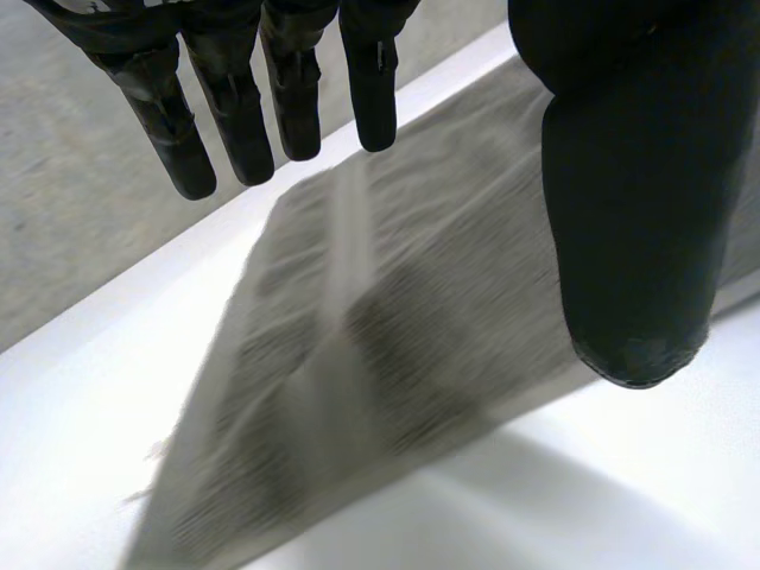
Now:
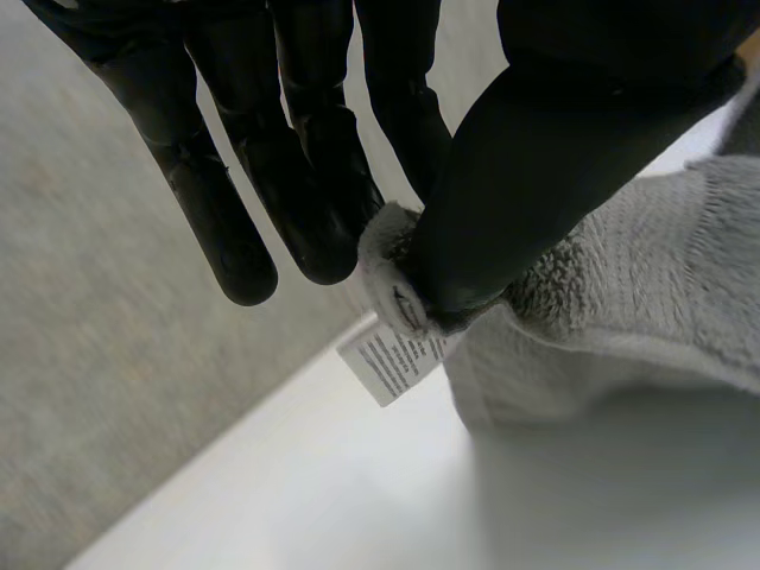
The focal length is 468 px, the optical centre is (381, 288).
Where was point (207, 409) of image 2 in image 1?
[3, 300]
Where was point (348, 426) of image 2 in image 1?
[167, 309]
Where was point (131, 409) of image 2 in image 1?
out of view
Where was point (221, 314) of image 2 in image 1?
[18, 175]
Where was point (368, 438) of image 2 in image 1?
[184, 318]
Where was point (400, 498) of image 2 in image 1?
[192, 380]
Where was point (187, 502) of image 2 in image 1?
out of view
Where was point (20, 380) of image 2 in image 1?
out of view
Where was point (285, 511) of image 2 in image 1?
[53, 410]
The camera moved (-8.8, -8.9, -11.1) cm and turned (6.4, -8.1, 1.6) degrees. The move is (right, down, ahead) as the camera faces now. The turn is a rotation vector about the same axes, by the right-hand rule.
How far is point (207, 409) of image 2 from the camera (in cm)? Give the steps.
Same point in image 1: (3, 300)
Lens distortion: small
Corrected for the turn = (3, 300) rotated by (-6.4, 8.1, -1.6) degrees = (100, 358)
Shift in x = 100 - 207 = -107 px
Pixels from centre = 100 - 381 = -281 px
Depth = (focal length * move right - pixels from centre * move ahead) / shift = (468 * (-8.8) - (-281) * (-11.1)) / (-107) = (-4118.4 - 3119.1) / (-107) = -7237.5 / (-107) = 67.6 cm
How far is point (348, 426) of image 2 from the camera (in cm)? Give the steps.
Same point in image 1: (167, 309)
Lens distortion: small
Corrected for the turn = (167, 309) rotated by (-6.4, 8.1, -1.6) degrees = (242, 364)
Shift in x = 242 - 348 = -106 px
Pixels from centre = 242 - 381 = -139 px
Depth = (focal length * move right - pixels from centre * move ahead) / shift = (468 * (-8.8) - (-139) * (-11.1)) / (-106) = (-4118.4 - 1542.9) / (-106) = -5661.3 / (-106) = 53.4 cm
